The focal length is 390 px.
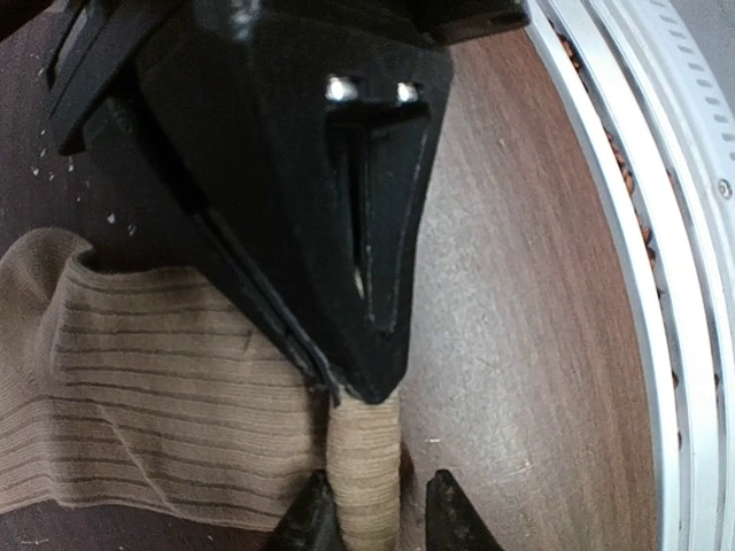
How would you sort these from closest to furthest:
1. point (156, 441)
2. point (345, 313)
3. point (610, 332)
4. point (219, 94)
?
1. point (219, 94)
2. point (345, 313)
3. point (156, 441)
4. point (610, 332)

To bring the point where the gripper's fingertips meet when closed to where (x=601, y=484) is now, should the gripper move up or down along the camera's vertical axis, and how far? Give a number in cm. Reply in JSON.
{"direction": "down", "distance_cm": 1.9}

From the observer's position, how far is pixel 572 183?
0.403 ft

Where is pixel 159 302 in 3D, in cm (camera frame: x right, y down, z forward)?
(-6.2, 0.4, 9.8)

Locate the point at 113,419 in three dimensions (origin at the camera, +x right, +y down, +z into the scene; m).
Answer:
(-0.079, 0.039, 0.092)

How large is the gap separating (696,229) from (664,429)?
0.284ft

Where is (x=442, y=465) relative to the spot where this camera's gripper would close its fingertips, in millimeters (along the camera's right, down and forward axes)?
(19, 1, 14)

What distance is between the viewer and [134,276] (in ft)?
0.319

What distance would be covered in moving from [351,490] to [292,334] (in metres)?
0.042

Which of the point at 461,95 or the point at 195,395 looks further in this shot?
the point at 461,95

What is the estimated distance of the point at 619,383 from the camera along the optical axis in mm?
117

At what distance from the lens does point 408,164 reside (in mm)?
73

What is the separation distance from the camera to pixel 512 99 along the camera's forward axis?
124 millimetres

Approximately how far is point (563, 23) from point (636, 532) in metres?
0.222

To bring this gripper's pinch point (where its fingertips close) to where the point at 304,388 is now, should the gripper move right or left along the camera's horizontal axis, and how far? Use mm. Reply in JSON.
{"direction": "left", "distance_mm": 20}

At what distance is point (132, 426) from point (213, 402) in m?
0.028

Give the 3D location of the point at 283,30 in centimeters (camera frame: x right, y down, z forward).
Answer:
(-1.0, -2.7, 3.3)

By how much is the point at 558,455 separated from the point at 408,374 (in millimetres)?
61

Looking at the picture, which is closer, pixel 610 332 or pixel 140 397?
pixel 140 397

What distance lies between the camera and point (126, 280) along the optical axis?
0.316 feet

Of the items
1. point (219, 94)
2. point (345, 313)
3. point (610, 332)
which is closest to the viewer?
point (219, 94)

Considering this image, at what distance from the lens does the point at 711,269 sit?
127mm

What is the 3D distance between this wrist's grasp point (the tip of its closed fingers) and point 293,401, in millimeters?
33

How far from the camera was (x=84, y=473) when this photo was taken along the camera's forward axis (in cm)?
8.7

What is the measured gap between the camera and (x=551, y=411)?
11.3cm

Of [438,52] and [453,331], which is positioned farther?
[453,331]

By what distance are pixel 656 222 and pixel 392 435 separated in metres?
0.130
